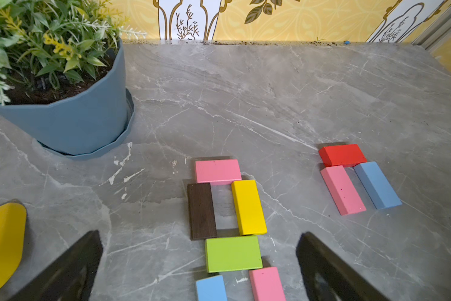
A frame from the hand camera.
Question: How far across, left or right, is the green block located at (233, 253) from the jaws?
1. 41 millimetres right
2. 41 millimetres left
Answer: 1. 41 millimetres right

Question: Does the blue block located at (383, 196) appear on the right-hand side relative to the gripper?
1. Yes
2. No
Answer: 1. Yes

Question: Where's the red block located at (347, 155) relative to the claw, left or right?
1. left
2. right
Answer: 2. right

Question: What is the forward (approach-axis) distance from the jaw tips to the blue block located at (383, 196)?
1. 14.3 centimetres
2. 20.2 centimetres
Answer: 1. 14.3 centimetres

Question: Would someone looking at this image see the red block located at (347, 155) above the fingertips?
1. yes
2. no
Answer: 1. yes

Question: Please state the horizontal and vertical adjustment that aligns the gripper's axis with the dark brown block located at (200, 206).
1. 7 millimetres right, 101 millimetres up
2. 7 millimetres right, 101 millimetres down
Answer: 2. 7 millimetres right, 101 millimetres down

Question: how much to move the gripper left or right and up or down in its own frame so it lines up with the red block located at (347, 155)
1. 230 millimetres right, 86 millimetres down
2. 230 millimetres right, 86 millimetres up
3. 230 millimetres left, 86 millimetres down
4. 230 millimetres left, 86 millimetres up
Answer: 1. 230 millimetres right, 86 millimetres down

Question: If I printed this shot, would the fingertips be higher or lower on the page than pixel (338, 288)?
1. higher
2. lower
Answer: 1. higher

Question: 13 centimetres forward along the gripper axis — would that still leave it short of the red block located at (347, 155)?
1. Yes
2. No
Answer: 1. Yes

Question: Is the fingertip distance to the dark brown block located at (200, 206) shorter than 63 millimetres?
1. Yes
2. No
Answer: 2. No

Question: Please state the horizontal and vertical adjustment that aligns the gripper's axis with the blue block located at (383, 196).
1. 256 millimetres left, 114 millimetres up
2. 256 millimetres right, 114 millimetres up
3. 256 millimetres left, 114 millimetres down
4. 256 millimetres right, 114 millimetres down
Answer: 4. 256 millimetres right, 114 millimetres down

